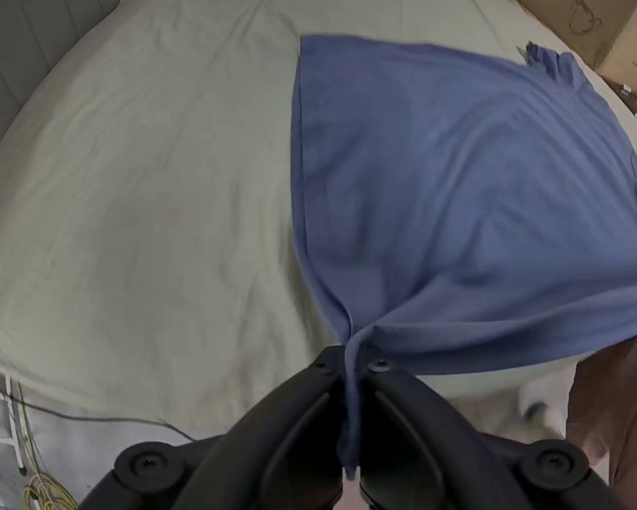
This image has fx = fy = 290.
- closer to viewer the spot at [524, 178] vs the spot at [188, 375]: The spot at [188, 375].
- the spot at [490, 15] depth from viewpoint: 46.1 cm.
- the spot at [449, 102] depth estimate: 29.6 cm.
